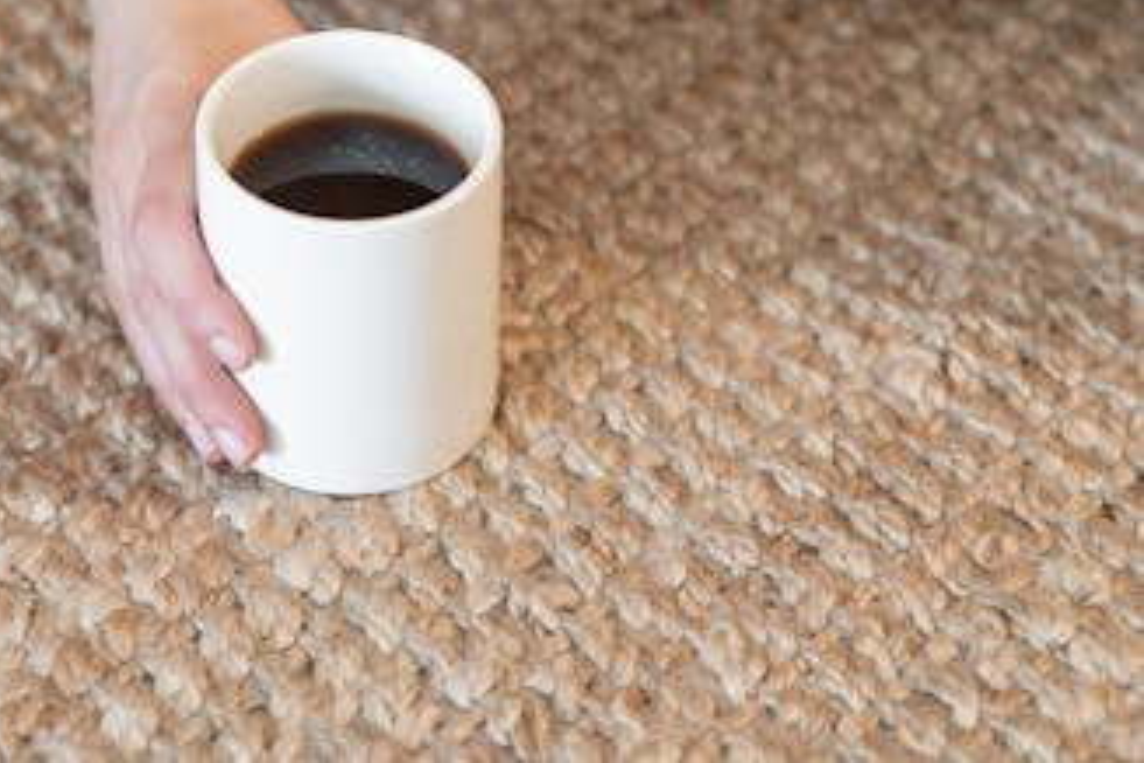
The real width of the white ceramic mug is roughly 7 centimetres.
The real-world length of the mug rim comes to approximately 8 centimetres.
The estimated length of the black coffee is 6 centimetres.
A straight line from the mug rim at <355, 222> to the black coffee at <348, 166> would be 4 centimetres long.
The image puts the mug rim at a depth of 102 centimetres.
